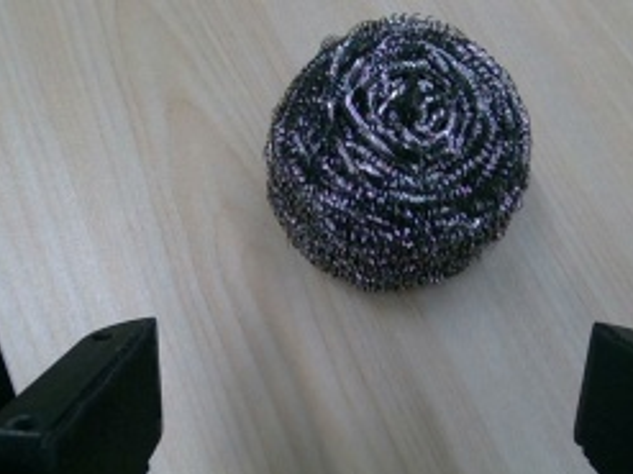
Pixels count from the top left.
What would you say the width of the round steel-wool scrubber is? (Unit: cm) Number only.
5.8

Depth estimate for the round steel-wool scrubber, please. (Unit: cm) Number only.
11.8

